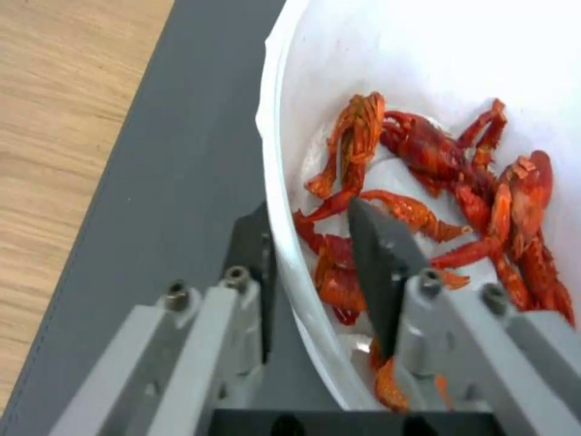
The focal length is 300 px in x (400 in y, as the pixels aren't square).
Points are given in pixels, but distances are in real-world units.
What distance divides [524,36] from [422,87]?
0.063 m

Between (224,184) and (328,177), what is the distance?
0.071m

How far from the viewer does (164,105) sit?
0.217 metres

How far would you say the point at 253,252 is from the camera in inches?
3.89

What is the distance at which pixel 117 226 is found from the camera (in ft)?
0.590

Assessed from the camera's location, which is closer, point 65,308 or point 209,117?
point 65,308

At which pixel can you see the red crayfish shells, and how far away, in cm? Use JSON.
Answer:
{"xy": [436, 200], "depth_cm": 20.6}

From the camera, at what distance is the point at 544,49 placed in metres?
0.188

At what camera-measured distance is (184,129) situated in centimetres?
21.3

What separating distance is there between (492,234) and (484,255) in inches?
0.48

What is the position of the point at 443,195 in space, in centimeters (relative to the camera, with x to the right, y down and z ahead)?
(10.8, -1.3, 20.7)

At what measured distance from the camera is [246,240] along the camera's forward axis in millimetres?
105

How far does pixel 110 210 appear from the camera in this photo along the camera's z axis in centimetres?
18.3

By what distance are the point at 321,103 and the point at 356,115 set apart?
0.077 feet

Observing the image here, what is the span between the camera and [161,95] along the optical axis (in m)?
0.220

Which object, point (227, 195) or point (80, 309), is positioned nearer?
point (80, 309)

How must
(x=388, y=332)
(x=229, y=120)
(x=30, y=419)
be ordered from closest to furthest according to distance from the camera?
(x=388, y=332) → (x=30, y=419) → (x=229, y=120)

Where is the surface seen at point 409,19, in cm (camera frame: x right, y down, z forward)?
(8.1, -10.2, 19.7)
